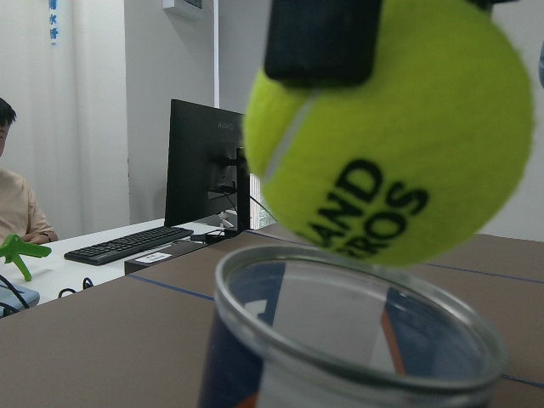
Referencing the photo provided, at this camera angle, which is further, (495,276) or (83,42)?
(83,42)

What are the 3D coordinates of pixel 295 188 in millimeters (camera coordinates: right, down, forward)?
(8, -6, 143)

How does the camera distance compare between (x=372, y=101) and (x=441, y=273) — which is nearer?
(x=372, y=101)

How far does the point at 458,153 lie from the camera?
0.12m

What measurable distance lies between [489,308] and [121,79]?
216.8cm

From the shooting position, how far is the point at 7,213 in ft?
4.91

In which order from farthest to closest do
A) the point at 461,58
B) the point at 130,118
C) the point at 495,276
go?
the point at 130,118, the point at 495,276, the point at 461,58

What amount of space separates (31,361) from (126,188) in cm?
196.6

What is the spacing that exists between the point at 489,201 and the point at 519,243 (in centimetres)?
111.0

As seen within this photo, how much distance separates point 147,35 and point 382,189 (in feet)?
8.27

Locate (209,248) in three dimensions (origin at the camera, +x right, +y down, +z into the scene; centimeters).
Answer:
(-14.6, 10.0, 92.0)

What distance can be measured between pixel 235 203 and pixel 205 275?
599 mm

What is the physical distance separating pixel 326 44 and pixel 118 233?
1.50 metres

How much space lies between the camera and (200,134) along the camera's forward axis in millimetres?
1068

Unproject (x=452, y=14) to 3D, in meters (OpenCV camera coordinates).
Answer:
(0.051, -0.054, 0.111)

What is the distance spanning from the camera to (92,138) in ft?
7.72

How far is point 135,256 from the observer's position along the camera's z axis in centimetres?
121.0

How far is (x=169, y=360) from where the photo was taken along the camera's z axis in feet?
1.49

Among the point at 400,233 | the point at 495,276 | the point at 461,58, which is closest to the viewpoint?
the point at 461,58

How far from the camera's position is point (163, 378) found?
42.1cm

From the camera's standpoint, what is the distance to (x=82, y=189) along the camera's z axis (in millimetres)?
2436

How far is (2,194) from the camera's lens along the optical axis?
4.933ft

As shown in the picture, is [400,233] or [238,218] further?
[238,218]
